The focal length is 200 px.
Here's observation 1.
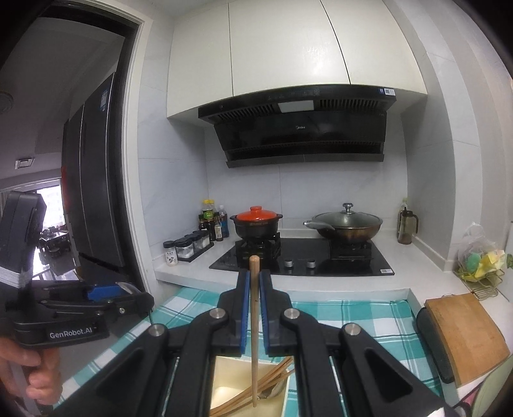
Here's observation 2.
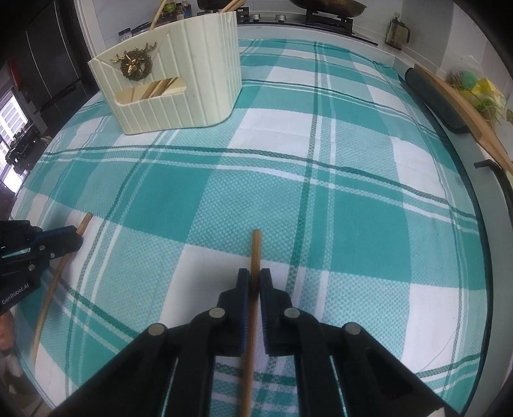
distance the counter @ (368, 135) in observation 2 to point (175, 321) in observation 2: 256 millimeters
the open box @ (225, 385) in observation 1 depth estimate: 289 millimeters
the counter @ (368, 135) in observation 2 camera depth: 180 millimeters
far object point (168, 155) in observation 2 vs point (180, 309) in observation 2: Point (168, 155) in observation 2
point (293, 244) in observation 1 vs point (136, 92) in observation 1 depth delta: 383 millimeters
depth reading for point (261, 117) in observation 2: 195 millimeters
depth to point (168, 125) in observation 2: 190 millimeters
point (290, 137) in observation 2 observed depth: 178 millimeters
